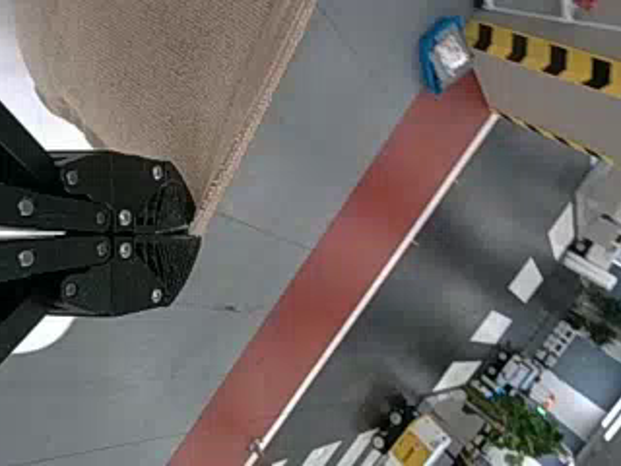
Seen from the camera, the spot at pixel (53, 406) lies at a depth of 5.4 ft.
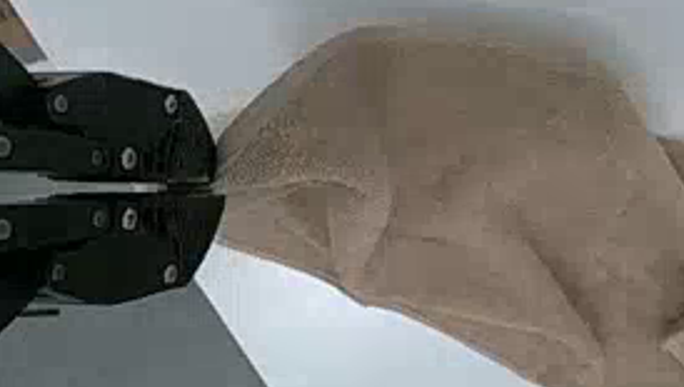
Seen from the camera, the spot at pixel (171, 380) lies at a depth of 5.9 ft.
